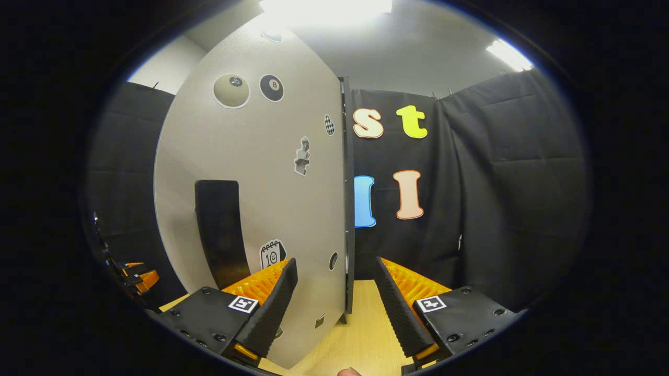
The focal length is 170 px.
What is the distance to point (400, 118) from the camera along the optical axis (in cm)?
92.5

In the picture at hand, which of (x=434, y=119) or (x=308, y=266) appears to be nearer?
(x=308, y=266)

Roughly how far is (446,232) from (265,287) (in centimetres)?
101.8

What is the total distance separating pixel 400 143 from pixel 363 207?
487mm

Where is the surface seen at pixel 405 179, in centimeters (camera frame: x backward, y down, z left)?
(-87.7, -7.8, -39.1)

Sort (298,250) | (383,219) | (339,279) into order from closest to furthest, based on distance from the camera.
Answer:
(298,250), (339,279), (383,219)

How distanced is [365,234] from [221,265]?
0.813 m

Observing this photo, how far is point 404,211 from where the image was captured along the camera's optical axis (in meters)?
0.858

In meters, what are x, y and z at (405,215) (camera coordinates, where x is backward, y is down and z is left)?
(-0.855, 0.149, -0.387)

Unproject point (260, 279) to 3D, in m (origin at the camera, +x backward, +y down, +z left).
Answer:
(-0.102, 0.076, 0.057)

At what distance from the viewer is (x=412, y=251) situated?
0.834 meters

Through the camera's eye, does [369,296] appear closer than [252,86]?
No

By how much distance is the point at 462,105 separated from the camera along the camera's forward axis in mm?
731

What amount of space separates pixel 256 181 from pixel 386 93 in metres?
1.194

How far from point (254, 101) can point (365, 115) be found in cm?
91.4

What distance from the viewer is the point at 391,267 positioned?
121 millimetres

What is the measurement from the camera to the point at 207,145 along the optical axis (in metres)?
0.096

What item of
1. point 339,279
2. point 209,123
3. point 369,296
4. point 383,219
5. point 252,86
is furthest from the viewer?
point 383,219

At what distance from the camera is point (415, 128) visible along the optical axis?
917mm

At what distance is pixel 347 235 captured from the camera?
1.262 feet

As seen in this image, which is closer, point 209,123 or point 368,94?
point 209,123

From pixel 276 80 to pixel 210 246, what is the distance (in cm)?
22.6

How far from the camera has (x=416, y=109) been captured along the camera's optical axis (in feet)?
3.066
